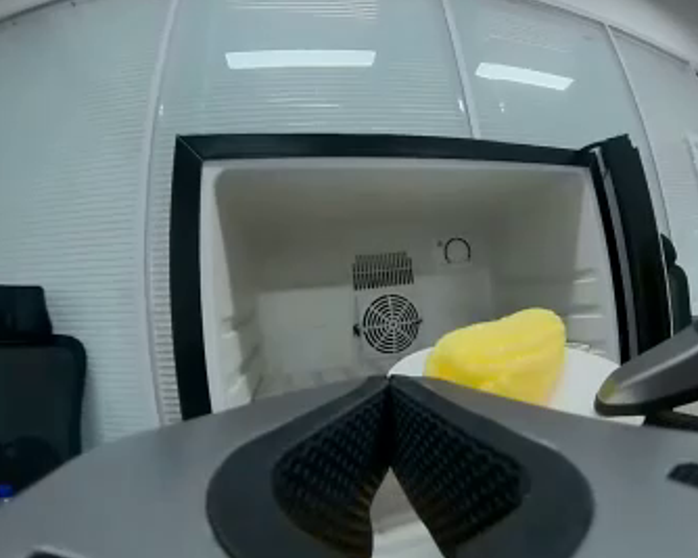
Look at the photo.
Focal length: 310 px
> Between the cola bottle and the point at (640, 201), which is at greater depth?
I'd need a view that shows the cola bottle, and this one doesn't.
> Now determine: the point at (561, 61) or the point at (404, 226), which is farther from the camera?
The point at (561, 61) is further away.
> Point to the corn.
(498, 347)
